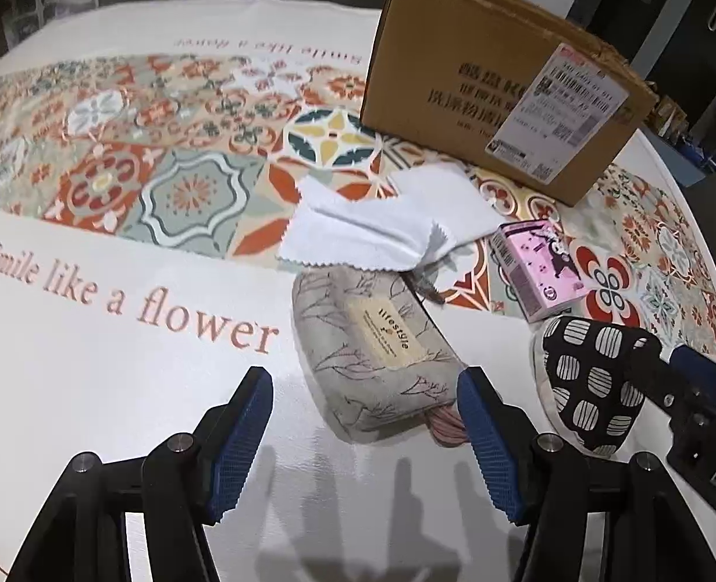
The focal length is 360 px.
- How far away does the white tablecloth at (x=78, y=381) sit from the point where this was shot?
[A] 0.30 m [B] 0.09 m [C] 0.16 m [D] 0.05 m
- [C] 0.16 m
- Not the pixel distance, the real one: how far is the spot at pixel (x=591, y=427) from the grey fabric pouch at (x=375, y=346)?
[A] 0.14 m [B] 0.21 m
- [A] 0.14 m
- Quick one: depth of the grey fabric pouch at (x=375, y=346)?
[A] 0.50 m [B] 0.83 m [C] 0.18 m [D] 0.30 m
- [C] 0.18 m
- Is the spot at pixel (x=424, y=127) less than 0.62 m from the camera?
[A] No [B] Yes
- [B] Yes
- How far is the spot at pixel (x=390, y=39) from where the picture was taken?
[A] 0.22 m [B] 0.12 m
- [A] 0.22 m
